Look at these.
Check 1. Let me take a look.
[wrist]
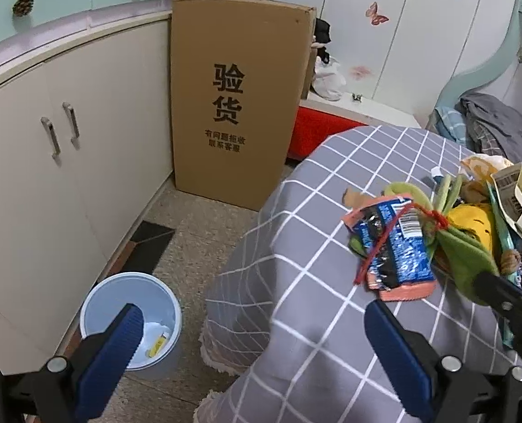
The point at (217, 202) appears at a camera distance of 1.214 m.
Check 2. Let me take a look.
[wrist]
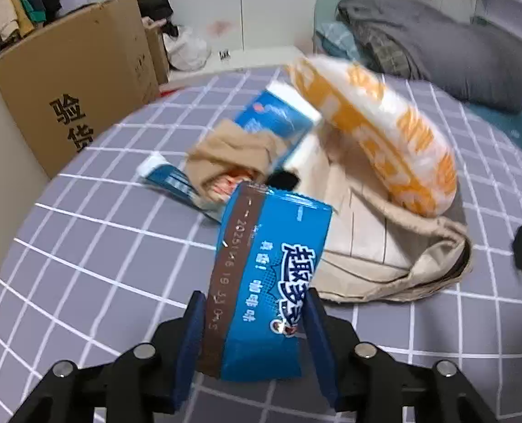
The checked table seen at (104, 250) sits 0.163 m from the camera.
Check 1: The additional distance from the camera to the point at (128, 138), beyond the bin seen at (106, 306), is 0.174 m.
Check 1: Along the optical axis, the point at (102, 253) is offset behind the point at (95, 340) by 0.721 m.
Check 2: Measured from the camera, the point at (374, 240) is 0.147 m away.
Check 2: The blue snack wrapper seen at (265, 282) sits 0.115 m from the camera.
